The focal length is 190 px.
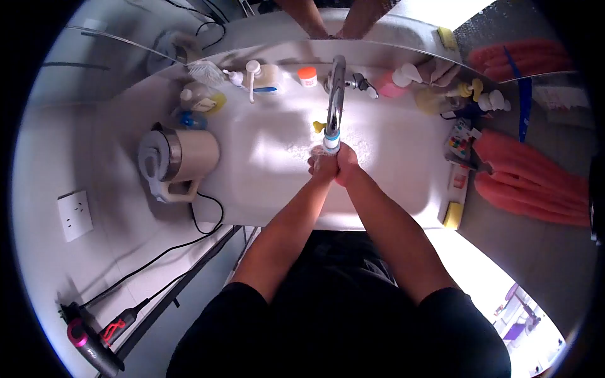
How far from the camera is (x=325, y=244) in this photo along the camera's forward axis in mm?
537

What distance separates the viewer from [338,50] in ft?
1.221

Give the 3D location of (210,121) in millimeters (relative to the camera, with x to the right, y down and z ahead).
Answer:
(-317, -240, 535)

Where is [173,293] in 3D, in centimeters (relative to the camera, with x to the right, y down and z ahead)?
(-43.3, 31.5, 44.8)

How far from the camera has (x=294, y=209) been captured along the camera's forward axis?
15.94 inches

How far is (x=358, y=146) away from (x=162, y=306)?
842 millimetres

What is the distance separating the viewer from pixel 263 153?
0.669 meters

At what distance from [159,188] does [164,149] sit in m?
0.091

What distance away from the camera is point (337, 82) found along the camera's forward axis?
27.3 cm

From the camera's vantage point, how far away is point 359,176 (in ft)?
1.502

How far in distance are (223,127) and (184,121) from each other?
5.41 inches

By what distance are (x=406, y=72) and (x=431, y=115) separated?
24.3 centimetres

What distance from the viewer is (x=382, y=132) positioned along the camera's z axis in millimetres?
606

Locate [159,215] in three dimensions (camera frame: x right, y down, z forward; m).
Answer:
(-0.432, 0.059, 0.434)

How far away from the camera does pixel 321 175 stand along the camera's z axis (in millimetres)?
480

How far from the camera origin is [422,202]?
0.572 meters
